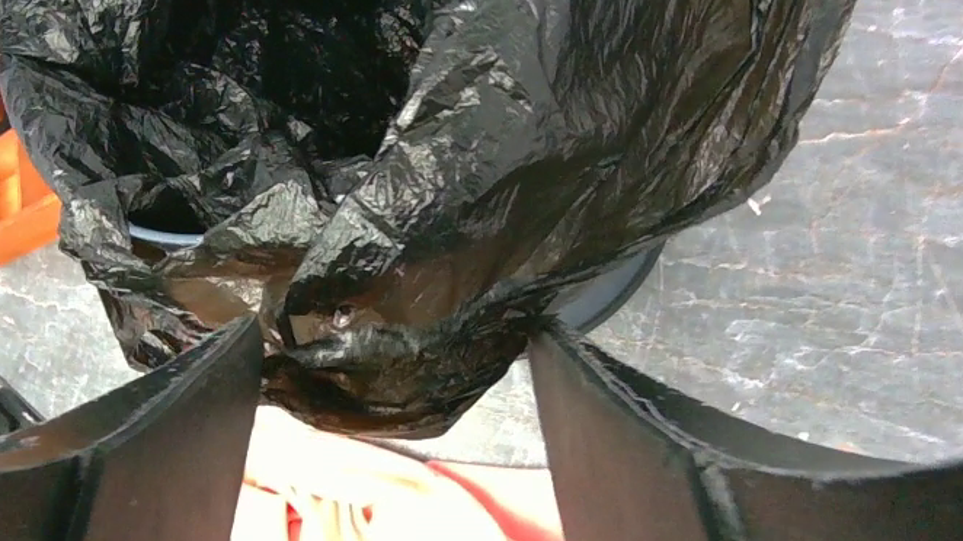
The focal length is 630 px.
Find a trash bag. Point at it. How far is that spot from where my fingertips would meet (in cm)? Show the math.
Where the fingertips would meet: pixel (394, 329), depth ≈ 15.0 cm
Trash bag: pixel (415, 103), depth ≈ 11.5 cm
Ahead = object depth - fingertip depth = 11.5 - 15.0 = -3.5 cm
Right of the fingertips ≈ 0.4 cm
Down from the fingertips ≈ -4.5 cm
Distance = √(ahead² + right² + down²) = √((-3.5)² + 0.4² + (-4.5)²) = 5.7 cm
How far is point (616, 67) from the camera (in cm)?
11.8
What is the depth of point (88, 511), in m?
0.067
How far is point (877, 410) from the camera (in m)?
0.311
